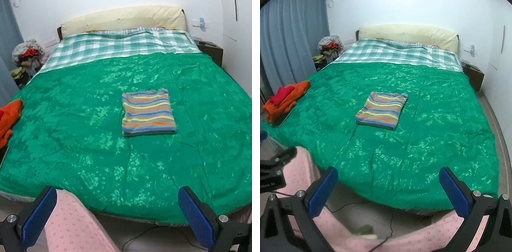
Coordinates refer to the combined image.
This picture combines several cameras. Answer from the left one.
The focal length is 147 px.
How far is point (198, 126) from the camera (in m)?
0.46
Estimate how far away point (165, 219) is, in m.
0.35
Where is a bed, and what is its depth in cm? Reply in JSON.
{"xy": [201, 168], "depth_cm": 36.5}
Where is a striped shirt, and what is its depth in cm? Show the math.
Location: (148, 113)
Endpoints: (124, 114), (171, 111)
Span in the image = √((171 - 124)² + (114 - 111)²) = 47 px
Physical span ≈ 17.4 cm
Distance from the camera = focal length · physical span / span in the image = 147 · 17.4 / 47 = 54.4 cm
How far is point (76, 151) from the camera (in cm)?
49.0
